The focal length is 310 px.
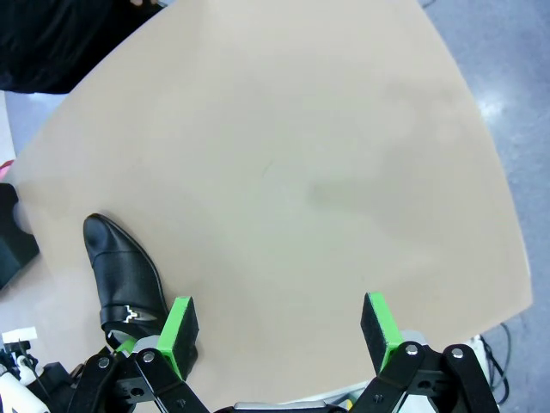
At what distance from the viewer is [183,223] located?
401 mm

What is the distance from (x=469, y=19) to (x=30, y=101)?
2523 mm

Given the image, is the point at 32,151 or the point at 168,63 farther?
the point at 32,151

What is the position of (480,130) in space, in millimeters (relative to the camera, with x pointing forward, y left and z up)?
(301, -242, 96)

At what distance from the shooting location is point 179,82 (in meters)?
0.37

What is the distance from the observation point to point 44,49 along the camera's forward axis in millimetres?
434

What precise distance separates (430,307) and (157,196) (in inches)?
15.26

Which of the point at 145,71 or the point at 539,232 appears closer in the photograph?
the point at 145,71

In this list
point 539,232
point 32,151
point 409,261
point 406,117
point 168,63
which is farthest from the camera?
point 539,232

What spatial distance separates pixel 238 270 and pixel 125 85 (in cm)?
30.7

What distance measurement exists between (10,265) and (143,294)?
32.8 centimetres

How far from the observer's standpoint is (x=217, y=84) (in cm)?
36.1

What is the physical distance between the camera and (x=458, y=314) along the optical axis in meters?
0.34

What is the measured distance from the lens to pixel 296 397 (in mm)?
411

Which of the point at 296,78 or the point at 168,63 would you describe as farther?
the point at 168,63

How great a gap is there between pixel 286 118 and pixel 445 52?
211 millimetres

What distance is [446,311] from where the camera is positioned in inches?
13.53

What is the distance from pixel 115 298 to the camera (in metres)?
0.37

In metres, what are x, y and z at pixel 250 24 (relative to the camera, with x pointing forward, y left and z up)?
(0.339, 0.030, 0.233)

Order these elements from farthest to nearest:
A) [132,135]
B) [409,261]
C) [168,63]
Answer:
1. [132,135]
2. [168,63]
3. [409,261]

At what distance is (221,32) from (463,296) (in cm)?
45.7

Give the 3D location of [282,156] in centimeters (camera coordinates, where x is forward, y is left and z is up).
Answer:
(35.9, -0.9, 6.5)

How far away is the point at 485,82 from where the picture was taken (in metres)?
1.00
